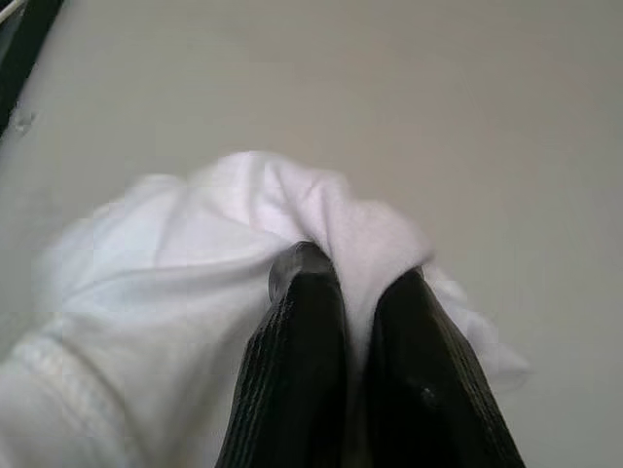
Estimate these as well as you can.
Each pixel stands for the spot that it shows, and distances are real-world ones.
How far do you reckon the point at (339, 227) is from the point at (307, 234)? Tell me briefly. I'd say 1.4 centimetres.
Is the point at (256, 208) nearer to the camera than the point at (299, 284), or the other way round? Tell me briefly. I'd say the point at (299, 284).
Now find how far the point at (256, 208) is from the point at (368, 290). Tell me briefly. About 4.9 centimetres apart.
Does the point at (350, 331) lie farther from the camera than the point at (258, 307)? Return a boolean. false
Work out how far the point at (350, 331) is from the point at (299, 284). Tell me briefly. I get 1.2 centimetres.
How much further away from here is the point at (307, 234) than the point at (368, 290)? Tell me briefly. Approximately 2.2 centimetres.
